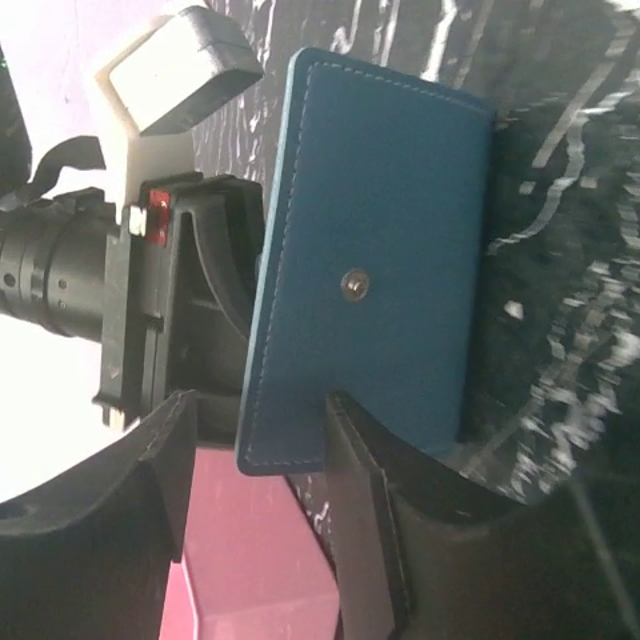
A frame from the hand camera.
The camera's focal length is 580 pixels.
- The small snap stud at (352, 280), left of the hand or right of it?
A: right B: left
- A
- How much approach distance remains between the fingertips and the small snap stud at (352, 280)?
A: 14 mm B: 25 mm
- B
